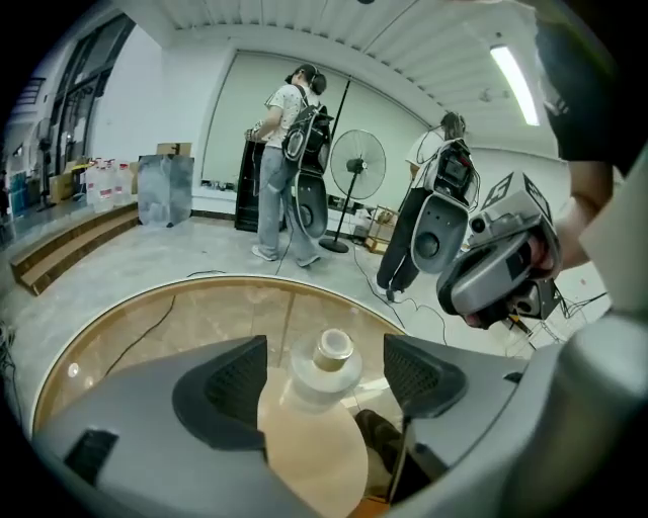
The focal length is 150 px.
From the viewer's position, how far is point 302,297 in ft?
1.056

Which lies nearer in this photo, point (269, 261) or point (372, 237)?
point (269, 261)

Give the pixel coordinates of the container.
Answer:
(324, 356)

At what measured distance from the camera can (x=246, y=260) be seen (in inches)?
48.13

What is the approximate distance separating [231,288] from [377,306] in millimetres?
1130

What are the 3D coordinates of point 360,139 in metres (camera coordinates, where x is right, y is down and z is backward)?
(0.390, -1.387, -1.470)

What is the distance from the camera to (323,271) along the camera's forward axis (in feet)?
4.745

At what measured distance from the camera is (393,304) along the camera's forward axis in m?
1.254

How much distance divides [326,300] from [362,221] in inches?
99.86

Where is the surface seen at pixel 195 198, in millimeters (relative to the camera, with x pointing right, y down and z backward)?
(-1867, -881, -1722)

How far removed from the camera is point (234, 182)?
1.948 metres

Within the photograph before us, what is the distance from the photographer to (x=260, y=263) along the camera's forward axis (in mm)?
1242

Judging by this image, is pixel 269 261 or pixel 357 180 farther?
pixel 357 180

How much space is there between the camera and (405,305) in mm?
1277

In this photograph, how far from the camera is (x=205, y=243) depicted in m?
1.266

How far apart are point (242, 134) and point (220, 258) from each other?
1894 millimetres

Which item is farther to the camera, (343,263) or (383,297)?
(343,263)

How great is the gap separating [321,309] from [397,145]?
319.4cm

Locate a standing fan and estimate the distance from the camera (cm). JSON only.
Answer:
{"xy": [356, 166], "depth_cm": 165.1}
